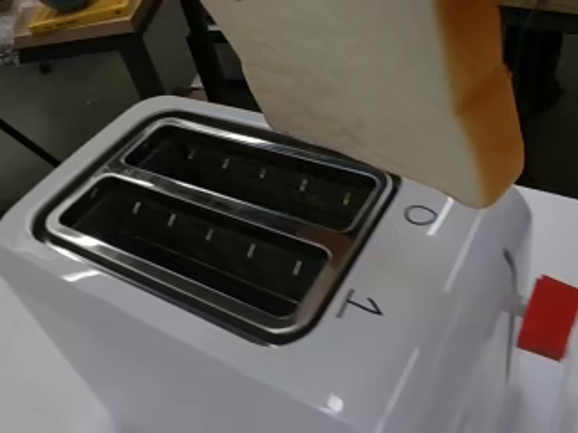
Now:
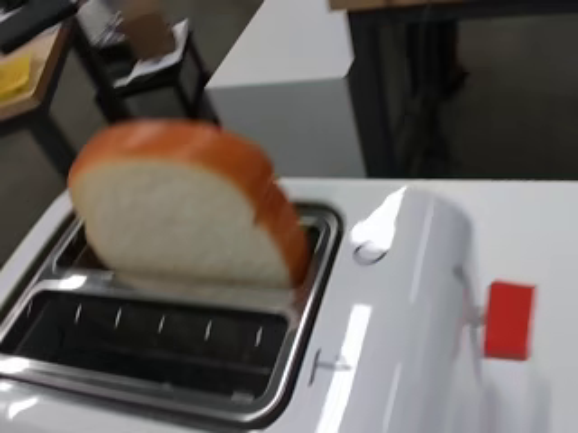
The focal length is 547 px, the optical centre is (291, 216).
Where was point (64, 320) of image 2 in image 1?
[122, 210]
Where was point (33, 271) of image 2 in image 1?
[103, 160]
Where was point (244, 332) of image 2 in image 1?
[284, 260]
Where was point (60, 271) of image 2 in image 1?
[127, 166]
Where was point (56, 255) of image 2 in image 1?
[127, 151]
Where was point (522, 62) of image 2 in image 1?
out of view
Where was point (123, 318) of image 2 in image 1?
[176, 222]
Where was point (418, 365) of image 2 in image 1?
[444, 327]
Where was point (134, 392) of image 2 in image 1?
[172, 285]
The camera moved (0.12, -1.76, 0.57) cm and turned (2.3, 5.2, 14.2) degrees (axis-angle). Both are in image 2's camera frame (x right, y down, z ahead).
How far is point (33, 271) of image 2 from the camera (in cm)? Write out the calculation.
Match in image 1: (103, 160)
Lens distortion: small
With the camera's turn undone = (103, 160) rotated by (-2.3, -5.2, -14.2) degrees = (41, 236)
Disparity in y = 236 - 271 = -35 px
Pixels from centre = 236 - 216 = 20 px
Depth = (focal length * move down - pixels from centre * move ahead) / disparity = (547 * (-1.76) - 20 * 0.57) / (-35) = (-962.72 - 11.4) / (-35) = -974.12 / (-35) = 27.8 cm
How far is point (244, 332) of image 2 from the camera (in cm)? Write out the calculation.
Match in image 1: (284, 260)
Lens distortion: small
With the camera's turn undone = (284, 260) rotated by (-2.3, -5.2, -14.2) degrees = (248, 289)
Disparity in y = 289 - 332 = -43 px
Pixels from centre = 289 - 216 = 73 px
Depth = (focal length * move down - pixels from centre * move ahead) / disparity = (547 * (-1.76) - 73 * 0.57) / (-43) = (-962.72 - 41.61) / (-43) = -1004.33 / (-43) = 23.4 cm
